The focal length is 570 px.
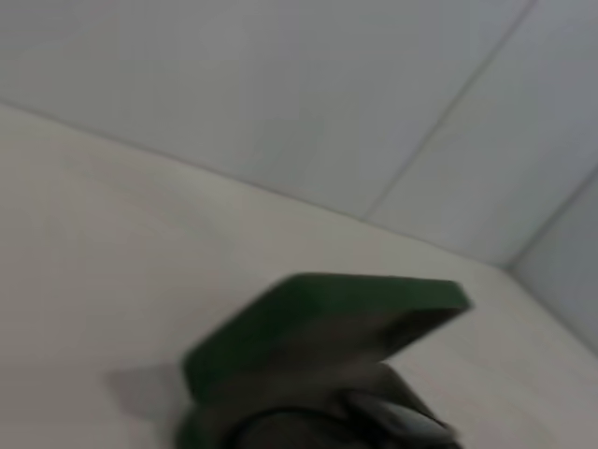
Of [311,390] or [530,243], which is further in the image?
[530,243]

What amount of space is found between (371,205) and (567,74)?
25.5 cm

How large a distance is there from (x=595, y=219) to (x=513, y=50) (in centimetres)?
38.1

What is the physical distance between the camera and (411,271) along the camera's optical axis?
21.71 inches

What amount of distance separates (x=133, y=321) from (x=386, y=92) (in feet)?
1.023

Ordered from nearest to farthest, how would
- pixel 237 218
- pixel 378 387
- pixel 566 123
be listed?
pixel 378 387 → pixel 237 218 → pixel 566 123

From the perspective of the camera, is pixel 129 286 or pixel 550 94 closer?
pixel 129 286

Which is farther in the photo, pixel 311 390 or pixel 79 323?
pixel 311 390

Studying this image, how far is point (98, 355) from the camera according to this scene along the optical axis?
217 millimetres

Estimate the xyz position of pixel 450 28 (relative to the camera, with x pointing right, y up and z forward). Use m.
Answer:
(0.128, 0.162, 0.467)

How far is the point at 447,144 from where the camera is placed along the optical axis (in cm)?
57.2

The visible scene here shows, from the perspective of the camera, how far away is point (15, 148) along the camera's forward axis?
0.983 ft

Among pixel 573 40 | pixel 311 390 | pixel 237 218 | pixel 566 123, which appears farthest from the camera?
pixel 566 123

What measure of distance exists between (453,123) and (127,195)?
1.135ft

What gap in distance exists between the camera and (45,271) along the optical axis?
9.36 inches

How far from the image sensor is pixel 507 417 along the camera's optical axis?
1.371 feet

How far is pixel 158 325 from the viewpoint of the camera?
25.3 cm

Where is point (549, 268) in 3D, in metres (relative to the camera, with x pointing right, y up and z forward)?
(0.372, -0.060, 0.832)

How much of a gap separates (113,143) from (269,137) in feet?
0.391

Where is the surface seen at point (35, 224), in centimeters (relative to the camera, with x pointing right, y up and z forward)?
(-11.7, 0.2, 26.0)

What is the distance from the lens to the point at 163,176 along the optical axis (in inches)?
14.81

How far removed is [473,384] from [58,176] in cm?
32.1

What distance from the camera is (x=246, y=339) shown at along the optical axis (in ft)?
0.628
